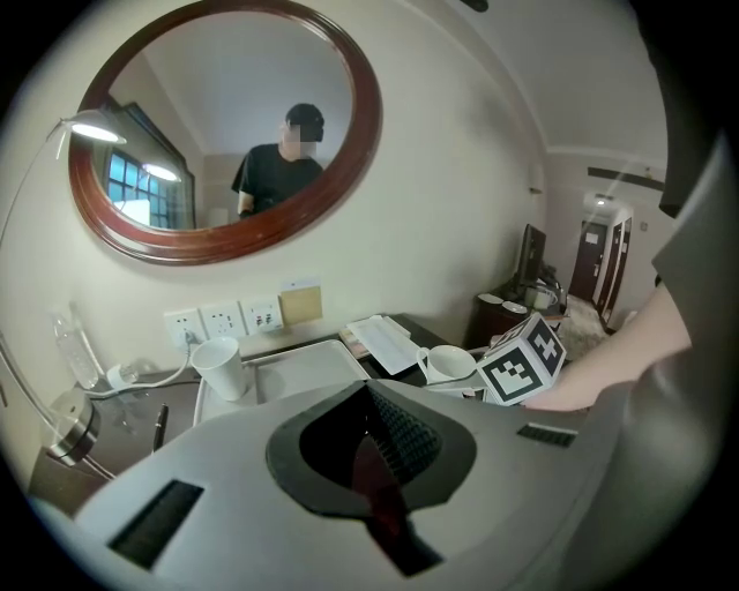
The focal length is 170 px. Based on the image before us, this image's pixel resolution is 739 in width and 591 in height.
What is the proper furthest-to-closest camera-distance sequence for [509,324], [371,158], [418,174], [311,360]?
[509,324]
[418,174]
[371,158]
[311,360]

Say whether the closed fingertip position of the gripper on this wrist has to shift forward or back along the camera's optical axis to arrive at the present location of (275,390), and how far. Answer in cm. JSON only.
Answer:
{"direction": "forward", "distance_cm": 16.9}

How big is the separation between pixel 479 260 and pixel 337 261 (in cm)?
83.4

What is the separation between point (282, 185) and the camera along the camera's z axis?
315mm

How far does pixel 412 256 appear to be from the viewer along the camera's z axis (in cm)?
58.7

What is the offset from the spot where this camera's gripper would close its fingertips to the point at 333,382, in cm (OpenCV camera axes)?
(-7.5, 12.5, 20.5)

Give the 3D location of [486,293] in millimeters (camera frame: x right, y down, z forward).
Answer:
(805, 12, 1039)

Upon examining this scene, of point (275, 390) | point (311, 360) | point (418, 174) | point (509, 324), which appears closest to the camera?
point (275, 390)

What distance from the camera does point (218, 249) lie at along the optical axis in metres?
0.279

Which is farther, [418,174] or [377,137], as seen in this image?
[418,174]

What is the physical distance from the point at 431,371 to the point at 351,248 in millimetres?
350

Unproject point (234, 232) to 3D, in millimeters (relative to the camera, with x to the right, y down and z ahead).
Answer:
(-264, -119, 289)

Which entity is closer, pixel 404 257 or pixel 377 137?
pixel 377 137

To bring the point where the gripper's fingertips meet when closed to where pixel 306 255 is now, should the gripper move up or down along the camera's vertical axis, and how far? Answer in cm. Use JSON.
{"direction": "up", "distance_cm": 14.1}

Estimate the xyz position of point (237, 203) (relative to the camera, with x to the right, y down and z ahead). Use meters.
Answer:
(-0.261, -0.178, 0.281)

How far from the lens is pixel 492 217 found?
2.764 ft

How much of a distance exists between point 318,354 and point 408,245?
1.414 ft

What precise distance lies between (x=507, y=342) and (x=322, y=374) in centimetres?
32.2

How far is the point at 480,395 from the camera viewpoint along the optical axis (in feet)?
0.624

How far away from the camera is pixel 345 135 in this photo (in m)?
0.346

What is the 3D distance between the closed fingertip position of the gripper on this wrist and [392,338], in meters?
0.347

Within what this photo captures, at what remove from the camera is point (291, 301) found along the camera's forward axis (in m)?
0.415

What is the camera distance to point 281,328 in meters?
0.417

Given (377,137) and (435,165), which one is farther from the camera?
(435,165)

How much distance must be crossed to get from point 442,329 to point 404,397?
2.862 feet

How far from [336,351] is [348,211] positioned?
1.154 feet

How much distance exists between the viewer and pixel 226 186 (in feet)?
0.851
